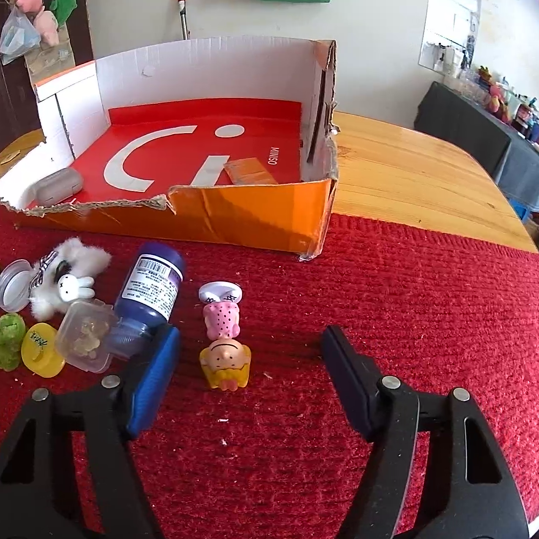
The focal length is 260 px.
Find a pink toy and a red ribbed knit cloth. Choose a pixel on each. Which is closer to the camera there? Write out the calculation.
Pink toy: pixel (221, 316), depth ~ 11.5 cm
Red ribbed knit cloth: pixel (268, 461), depth ~ 9.0 cm
Depths: 9.0 < 11.5
Closer: red ribbed knit cloth
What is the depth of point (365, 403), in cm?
6.8
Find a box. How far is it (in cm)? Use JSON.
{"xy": [116, 117], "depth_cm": 27.6}
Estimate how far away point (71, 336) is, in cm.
10.6
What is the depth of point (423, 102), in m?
0.863
